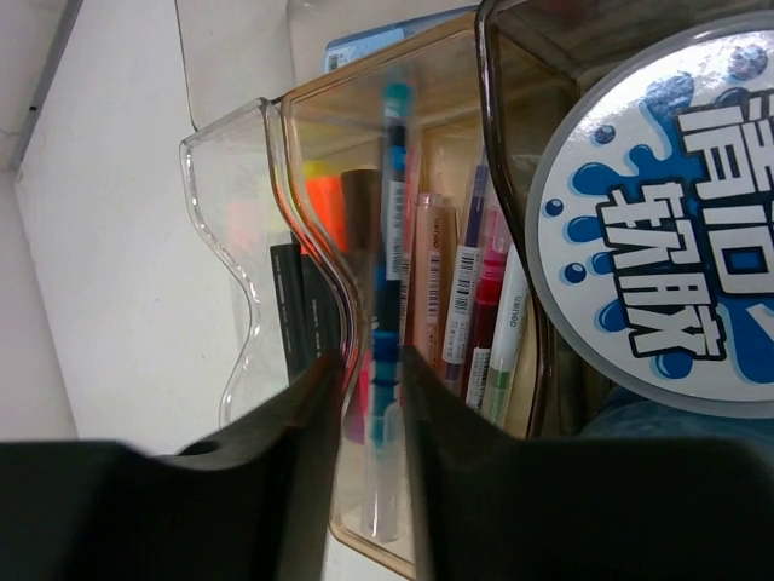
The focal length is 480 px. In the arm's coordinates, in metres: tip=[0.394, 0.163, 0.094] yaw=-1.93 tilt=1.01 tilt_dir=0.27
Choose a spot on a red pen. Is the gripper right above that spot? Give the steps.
Red pen: at (496, 233)
Spot straight below the gripper: (468, 330)
Offset right in the picture ~ 0.013 m
Offset up in the picture ~ 0.038 m
Picture right, in the arm's axes = (cos(yaw), sin(yaw)) = (cos(-1.93), sin(-1.93)) = (-0.352, -0.936)
Picture up, in the arm's axes = (-sin(yaw), cos(yaw)) = (0.936, -0.352)
Move = offset right * picture right + offset up * picture up = 0.013 * (-0.352, -0.936) + 0.038 * (0.936, -0.352) = (0.031, -0.026) m
Target = tip + move = (0.394, 0.163) + (0.031, -0.026) = (0.425, 0.137) m
Distance to move = sqrt(0.031**2 + (-0.026)**2) = 0.040 m
Lined up (within 0.02 m)? 0.040 >= 0.02, so no
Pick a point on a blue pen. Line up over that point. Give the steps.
Blue pen: at (382, 453)
Spot straight below the gripper: (468, 330)
Offset right in the picture ~ -0.020 m
Offset up in the picture ~ -0.046 m
Picture right, in the arm's axes = (cos(yaw), sin(yaw)) = (cos(-1.93), sin(-1.93)) = (-0.352, -0.936)
Picture up, in the arm's axes = (-sin(yaw), cos(yaw)) = (0.936, -0.352)
Move = offset right * picture right + offset up * picture up = -0.020 * (-0.352, -0.936) + (-0.046) * (0.936, -0.352) = (-0.036, 0.035) m
Target = tip + move = (0.394, 0.163) + (-0.036, 0.035) = (0.358, 0.198) m
Distance to move = sqrt((-0.036)**2 + 0.035**2) = 0.050 m
Lined up to begin with (within 0.02 m)? 0.050 >= 0.02, so no
